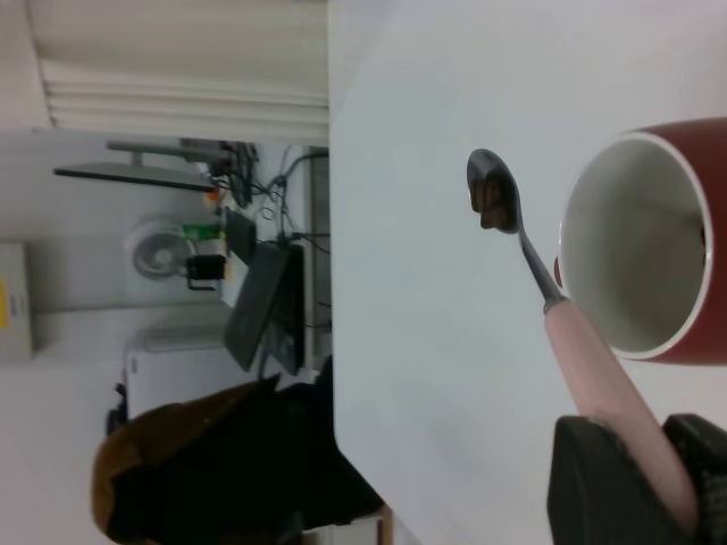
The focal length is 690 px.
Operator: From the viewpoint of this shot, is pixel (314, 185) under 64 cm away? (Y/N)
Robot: N.
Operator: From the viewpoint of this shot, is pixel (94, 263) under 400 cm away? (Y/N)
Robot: Y.
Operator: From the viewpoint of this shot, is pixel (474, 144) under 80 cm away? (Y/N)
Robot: Y.
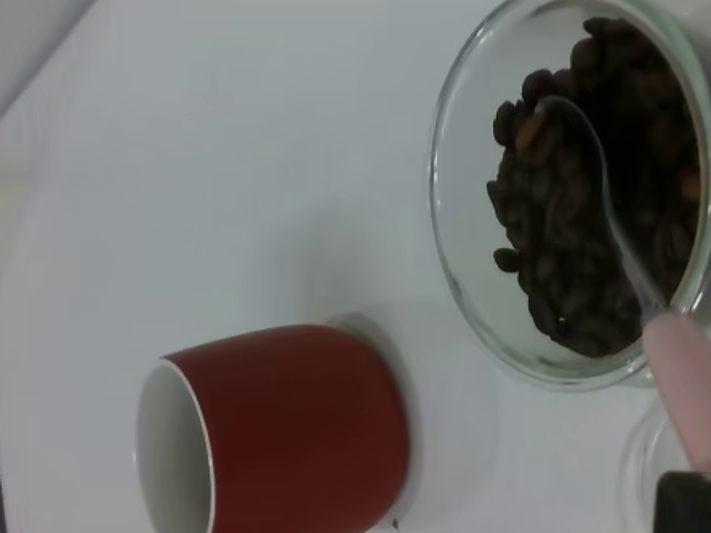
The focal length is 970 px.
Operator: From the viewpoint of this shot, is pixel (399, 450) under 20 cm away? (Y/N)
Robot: N.
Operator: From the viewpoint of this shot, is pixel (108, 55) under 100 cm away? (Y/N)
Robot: Y.
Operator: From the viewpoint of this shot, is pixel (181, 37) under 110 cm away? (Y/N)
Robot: Y.
